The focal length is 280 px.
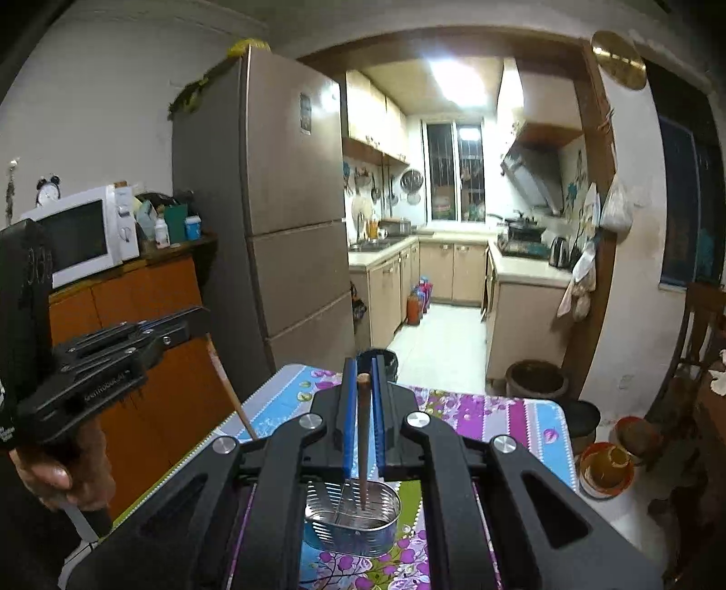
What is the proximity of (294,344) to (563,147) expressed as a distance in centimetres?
213.4

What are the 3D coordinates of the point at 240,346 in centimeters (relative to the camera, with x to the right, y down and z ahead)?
(-49.5, 18.4, 102.5)

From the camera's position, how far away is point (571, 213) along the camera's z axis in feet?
4.70

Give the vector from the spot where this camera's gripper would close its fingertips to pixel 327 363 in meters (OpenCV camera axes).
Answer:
(-0.174, 0.260, 1.149)

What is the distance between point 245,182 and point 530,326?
1.61 m

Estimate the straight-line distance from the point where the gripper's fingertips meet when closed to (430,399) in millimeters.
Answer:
568

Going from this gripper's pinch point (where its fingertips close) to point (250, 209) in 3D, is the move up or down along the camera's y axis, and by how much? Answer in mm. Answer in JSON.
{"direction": "up", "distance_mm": 317}

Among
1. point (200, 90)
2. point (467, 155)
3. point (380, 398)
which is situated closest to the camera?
point (380, 398)

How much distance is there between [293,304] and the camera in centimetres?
102.0

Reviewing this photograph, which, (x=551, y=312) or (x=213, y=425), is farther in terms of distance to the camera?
(x=551, y=312)

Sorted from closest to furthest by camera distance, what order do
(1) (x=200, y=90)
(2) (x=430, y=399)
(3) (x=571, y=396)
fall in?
(2) (x=430, y=399)
(1) (x=200, y=90)
(3) (x=571, y=396)

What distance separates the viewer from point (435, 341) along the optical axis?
243.9 cm

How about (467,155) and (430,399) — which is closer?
(430,399)

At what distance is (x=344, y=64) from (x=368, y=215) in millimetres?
1844

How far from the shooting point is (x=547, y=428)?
1.562 feet

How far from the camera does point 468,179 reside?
10.182ft

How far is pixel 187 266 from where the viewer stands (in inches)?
33.22

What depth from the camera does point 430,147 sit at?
3093mm

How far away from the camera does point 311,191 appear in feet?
3.35

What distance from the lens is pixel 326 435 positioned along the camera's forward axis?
77mm

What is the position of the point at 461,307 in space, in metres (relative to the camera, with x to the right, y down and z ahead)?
(1.115, 0.086, 3.090)

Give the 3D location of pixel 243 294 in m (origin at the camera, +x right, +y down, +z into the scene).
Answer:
(-0.427, -0.019, 0.921)

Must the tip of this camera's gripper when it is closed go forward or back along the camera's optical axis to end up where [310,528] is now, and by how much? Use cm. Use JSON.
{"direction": "forward", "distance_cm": 12.9}

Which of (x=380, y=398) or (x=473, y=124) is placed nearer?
(x=380, y=398)

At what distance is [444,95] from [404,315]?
7.694 feet

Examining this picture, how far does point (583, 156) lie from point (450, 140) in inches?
87.76

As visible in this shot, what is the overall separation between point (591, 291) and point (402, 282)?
1.68 meters
